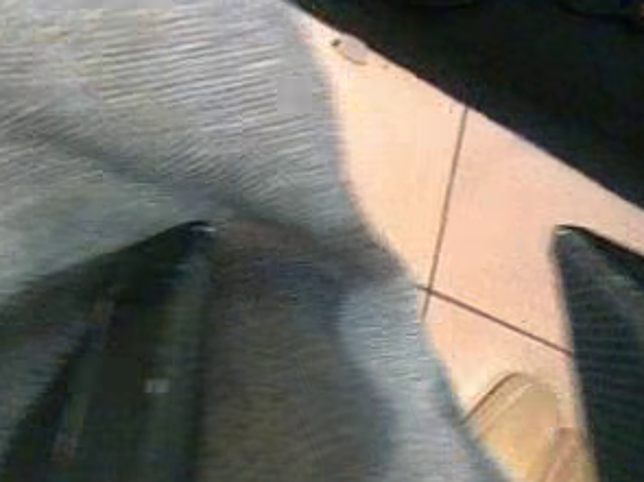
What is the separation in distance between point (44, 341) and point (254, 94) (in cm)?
3.8

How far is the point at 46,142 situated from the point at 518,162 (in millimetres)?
810

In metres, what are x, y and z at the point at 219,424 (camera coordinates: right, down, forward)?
(-0.014, 0.024, 0.122)

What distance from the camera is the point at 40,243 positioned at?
0.321 ft

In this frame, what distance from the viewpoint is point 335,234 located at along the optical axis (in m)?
0.12

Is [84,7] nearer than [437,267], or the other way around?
[84,7]

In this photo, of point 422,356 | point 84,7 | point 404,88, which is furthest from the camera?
point 404,88

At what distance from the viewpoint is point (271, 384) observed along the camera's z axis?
126mm

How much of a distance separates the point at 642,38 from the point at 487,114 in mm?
202

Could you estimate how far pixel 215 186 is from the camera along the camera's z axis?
10.5 centimetres

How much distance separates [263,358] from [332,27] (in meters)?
0.68

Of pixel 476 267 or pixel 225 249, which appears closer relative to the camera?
pixel 225 249

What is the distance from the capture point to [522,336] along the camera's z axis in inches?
34.09

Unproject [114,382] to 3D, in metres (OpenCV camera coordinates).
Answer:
(-0.020, 0.013, 0.087)

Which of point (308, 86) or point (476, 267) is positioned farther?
point (476, 267)

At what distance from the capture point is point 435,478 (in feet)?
0.44

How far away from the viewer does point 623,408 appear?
3.70 inches

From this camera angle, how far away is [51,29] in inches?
3.72

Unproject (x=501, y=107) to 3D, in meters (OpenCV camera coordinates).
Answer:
(0.173, -0.129, 0.851)

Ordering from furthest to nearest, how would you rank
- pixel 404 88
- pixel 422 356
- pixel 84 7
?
pixel 404 88, pixel 422 356, pixel 84 7

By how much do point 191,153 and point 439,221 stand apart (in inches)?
29.28

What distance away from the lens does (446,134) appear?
2.782ft

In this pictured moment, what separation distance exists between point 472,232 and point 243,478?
2.447 feet
